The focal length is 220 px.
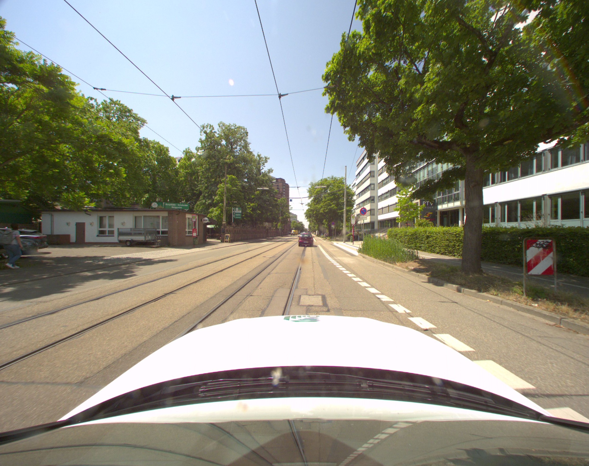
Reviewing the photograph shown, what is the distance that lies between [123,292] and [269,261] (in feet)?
21.5

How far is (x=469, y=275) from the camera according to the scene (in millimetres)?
6668

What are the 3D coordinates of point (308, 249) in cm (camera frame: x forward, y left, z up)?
(1963, -89, -156)

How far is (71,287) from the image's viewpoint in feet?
19.8

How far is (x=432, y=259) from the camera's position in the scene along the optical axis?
11.8 metres

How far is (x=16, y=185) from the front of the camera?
12.3 metres

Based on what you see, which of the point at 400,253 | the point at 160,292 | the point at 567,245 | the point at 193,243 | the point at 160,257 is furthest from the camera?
the point at 193,243

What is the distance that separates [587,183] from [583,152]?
6089 millimetres

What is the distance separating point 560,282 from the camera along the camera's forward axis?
20.8 ft

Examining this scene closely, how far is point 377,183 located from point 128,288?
55.0 meters

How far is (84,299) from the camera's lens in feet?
16.3

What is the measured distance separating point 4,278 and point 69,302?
498cm

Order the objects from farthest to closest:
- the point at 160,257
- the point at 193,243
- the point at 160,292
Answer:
the point at 193,243 → the point at 160,257 → the point at 160,292

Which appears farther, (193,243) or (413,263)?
(193,243)

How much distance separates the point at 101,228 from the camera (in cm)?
2106

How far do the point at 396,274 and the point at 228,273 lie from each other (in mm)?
6271

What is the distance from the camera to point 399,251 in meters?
10.8

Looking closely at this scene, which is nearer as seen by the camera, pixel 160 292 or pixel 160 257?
pixel 160 292

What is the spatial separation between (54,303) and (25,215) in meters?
26.0

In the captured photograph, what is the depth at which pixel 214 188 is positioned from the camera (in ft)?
136

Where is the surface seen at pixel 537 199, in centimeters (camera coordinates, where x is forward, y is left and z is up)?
(1865, -2024, 267)

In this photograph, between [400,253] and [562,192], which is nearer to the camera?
[400,253]

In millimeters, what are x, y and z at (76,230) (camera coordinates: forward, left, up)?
(20781, 20964, 132)
